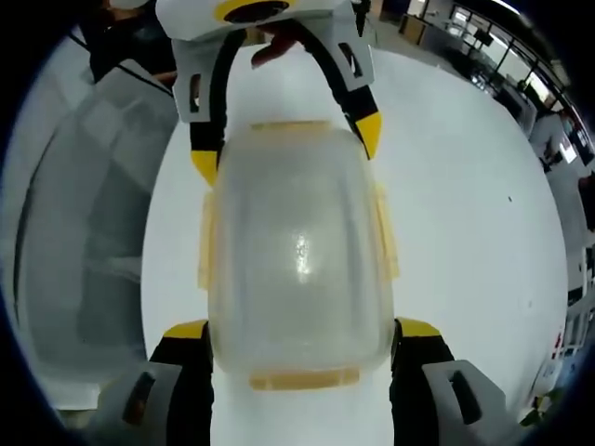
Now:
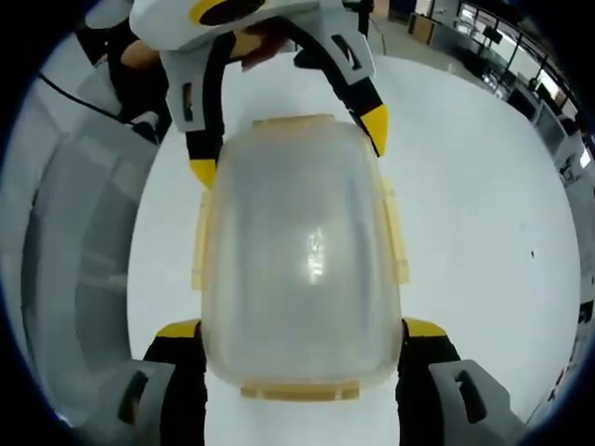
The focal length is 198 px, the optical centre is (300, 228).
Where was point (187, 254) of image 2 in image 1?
hidden
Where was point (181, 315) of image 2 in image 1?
hidden
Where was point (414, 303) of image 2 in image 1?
[418, 204]
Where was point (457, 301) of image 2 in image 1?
[451, 211]
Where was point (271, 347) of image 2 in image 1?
[333, 182]
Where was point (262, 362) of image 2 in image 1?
[328, 194]
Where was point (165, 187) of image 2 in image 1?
hidden
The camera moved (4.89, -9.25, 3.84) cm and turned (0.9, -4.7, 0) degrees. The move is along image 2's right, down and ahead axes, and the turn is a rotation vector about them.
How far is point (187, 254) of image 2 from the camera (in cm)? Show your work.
Match in image 1: hidden, so can't triangulate
Estimated depth ≈ 17.9 cm
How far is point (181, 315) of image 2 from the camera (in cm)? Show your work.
Match in image 1: hidden, so can't triangulate
Estimated depth ≈ 15.8 cm
